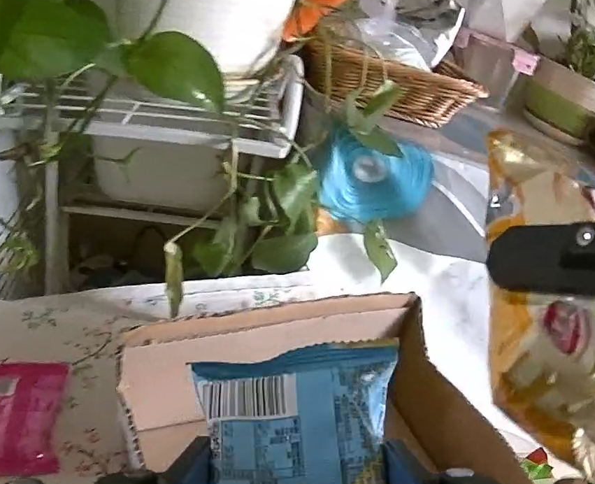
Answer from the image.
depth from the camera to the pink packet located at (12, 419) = 269 millimeters
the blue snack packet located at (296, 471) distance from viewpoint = 126 millimeters
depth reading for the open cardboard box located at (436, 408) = 315 millimeters
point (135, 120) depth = 337 millimeters
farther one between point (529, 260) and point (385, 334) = point (385, 334)
